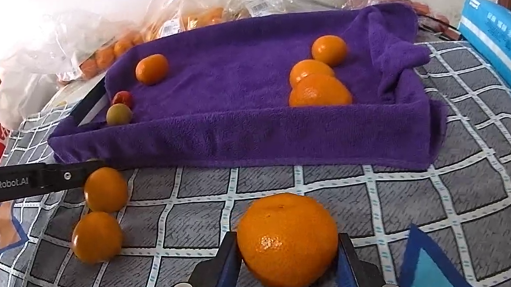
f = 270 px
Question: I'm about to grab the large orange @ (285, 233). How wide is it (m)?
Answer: That'd be about 0.043 metres.

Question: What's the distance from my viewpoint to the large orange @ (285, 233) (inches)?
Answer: That's 4.0 inches.

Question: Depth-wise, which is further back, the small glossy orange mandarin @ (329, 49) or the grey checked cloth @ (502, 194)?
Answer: Looks like the small glossy orange mandarin.

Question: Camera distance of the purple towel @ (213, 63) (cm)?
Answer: It's about 28.2 centimetres away.

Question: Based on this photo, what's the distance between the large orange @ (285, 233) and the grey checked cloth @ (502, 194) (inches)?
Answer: Estimated: 5.0 inches.

